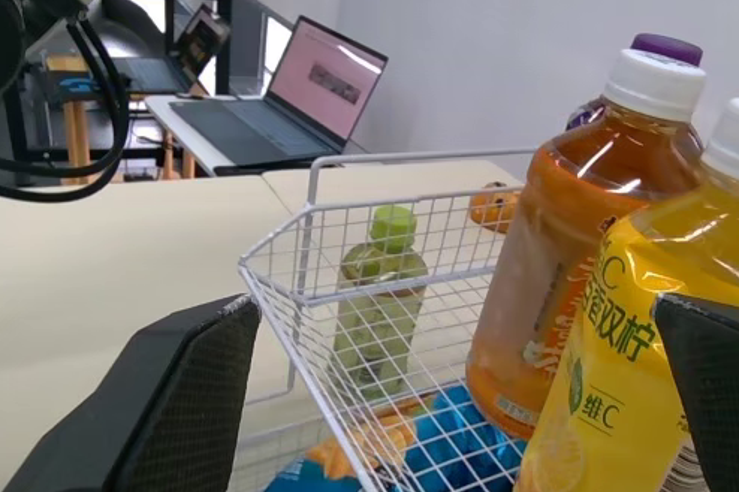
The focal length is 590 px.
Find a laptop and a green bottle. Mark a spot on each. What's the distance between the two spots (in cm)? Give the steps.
Laptop: at (328, 75), depth ≈ 118.5 cm
Green bottle: at (374, 323), depth ≈ 36.5 cm
Difference across the image ≈ 44.2 cm
Depth difference = 118.5 - 36.5 = 82.0 cm
Total distance = √(difference across the image² + depth difference²) = √(44.2² + 82.0²) = 93.2 cm
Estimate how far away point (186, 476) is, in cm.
7.0
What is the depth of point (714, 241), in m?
0.139
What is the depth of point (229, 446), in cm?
8.6
